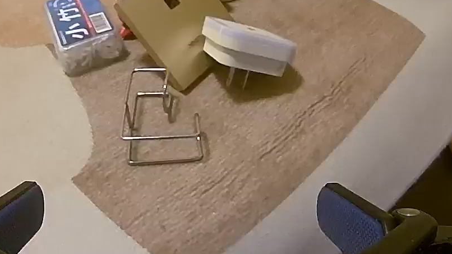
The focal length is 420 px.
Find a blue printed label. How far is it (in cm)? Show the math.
Location: (80, 18)
Endpoints: (52, 25), (103, 7)
Apparent span = √((103 − 52)² + (25 − 7)²) = 54 px
Actual span ≈ 4.9 cm
Distance = focal length × actual span ÷ apparent span = 420 × 4.9 ÷ 54 = 38.1 cm
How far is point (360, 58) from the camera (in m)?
0.357
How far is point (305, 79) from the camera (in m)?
0.342
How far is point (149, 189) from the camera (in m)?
0.278
